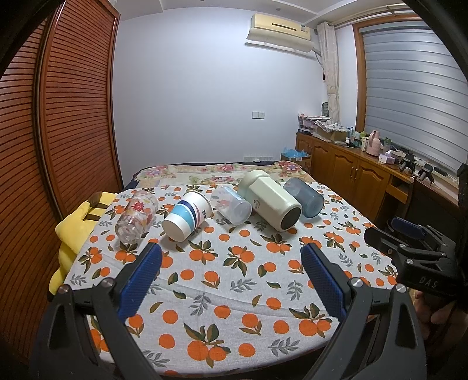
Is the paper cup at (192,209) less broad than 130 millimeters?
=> Yes.
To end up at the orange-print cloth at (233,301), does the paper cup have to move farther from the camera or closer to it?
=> Closer.
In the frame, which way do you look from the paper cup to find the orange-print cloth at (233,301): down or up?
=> Down.
